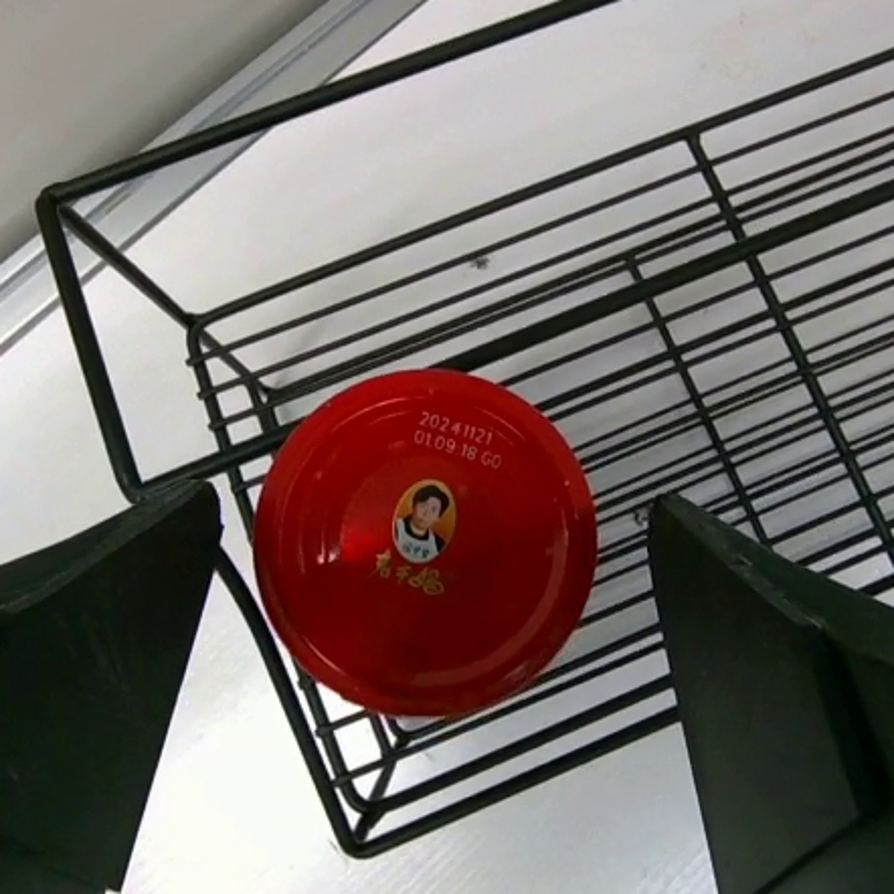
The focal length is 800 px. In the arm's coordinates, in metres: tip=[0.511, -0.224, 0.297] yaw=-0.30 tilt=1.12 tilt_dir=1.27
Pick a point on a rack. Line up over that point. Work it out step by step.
Rack: pixel (810, 312)
Going straight down, the gripper lands at: (429, 505)
Offset right in the image ≈ 0.198 m
Offset up in the image ≈ 0.142 m
Image right, in the arm's axes = (cos(yaw), sin(yaw)) = (cos(-0.30), sin(-0.30)) = (0.955, -0.296)
Image up, in the arm's axes = (-sin(yaw), cos(yaw)) = (0.296, 0.955)
Move = offset right · image right + offset up · image up = 0.198 · (0.955, -0.296) + 0.142 · (0.296, 0.955) = (0.231, 0.077) m
Target = tip + move = (0.511, -0.224) + (0.231, 0.077) = (0.742, -0.147) m
Distance to move = √(0.231² + 0.077²) = 0.243 m
Lined up already (within 0.02 m)? 0.243 ≥ 0.02, so no
